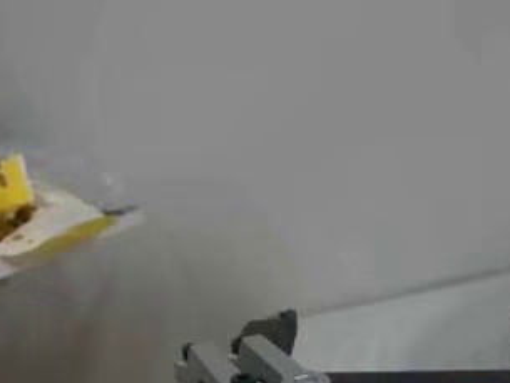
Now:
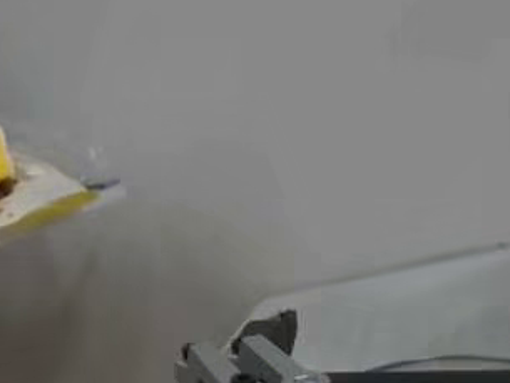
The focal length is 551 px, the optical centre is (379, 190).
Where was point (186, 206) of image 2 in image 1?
[201, 231]
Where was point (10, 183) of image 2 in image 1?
[30, 210]
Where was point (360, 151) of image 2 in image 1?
[373, 173]
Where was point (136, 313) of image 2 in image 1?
[151, 339]
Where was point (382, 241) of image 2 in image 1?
[396, 264]
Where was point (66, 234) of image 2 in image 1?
[82, 261]
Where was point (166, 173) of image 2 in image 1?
[181, 198]
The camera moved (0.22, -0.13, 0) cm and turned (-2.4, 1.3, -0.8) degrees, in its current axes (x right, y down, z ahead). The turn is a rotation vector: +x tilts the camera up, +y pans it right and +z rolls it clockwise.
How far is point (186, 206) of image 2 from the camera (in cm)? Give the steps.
In image 1: (201, 231)
Lens distortion: small
Corrected for the turn = (201, 231) rotated by (2.4, -1.3, 0.8) degrees = (187, 205)
Parallax in x = 187 − 186 = 1 px, too small to triangulate
Depth by eye ≈ 78.0 cm
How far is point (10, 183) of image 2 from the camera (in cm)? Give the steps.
In image 1: (30, 210)
Lens distortion: small
Corrected for the turn = (30, 210) rotated by (2.4, -1.3, 0.8) degrees = (12, 182)
Parallax in x = 12 − 10 = 2 px, too small to triangulate
Depth by eye ≈ 54.1 cm
